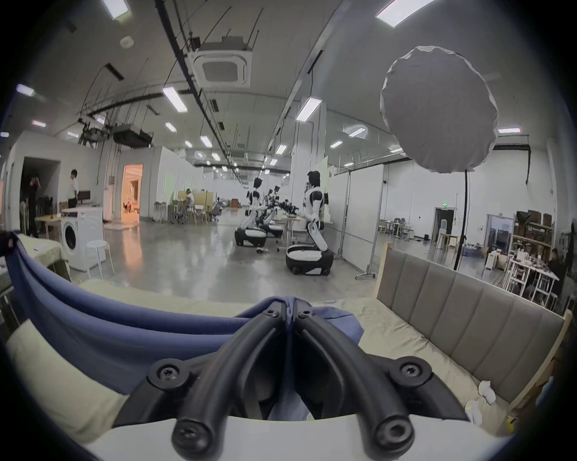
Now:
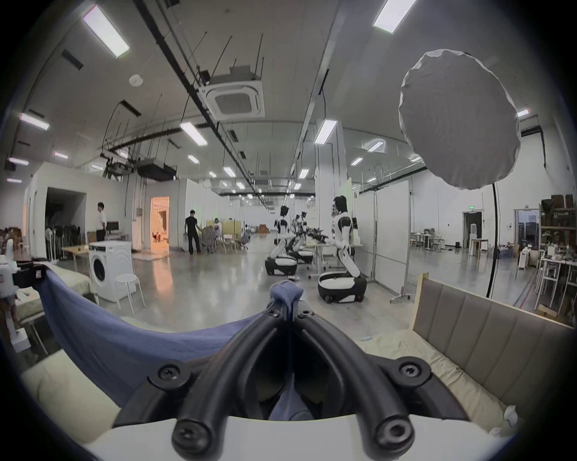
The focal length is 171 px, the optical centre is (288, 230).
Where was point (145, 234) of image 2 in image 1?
[116, 203]
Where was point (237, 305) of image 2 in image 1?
[205, 273]
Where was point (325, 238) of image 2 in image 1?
[296, 209]
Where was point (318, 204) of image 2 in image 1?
[292, 181]
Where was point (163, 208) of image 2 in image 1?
[136, 177]
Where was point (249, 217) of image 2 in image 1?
[222, 190]
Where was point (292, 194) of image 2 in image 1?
[267, 170]
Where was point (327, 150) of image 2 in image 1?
[307, 128]
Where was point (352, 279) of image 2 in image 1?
[319, 252]
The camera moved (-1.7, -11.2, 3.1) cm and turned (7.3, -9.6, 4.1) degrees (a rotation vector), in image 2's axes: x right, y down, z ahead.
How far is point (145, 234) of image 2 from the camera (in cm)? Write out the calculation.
Same point in image 1: (116, 203)
Lens distortion: too large to triangulate
Depth ~ 602.6 cm
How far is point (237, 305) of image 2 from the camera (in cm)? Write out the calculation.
Same point in image 1: (205, 273)
Lens distortion: too large to triangulate
Depth ~ 224.2 cm
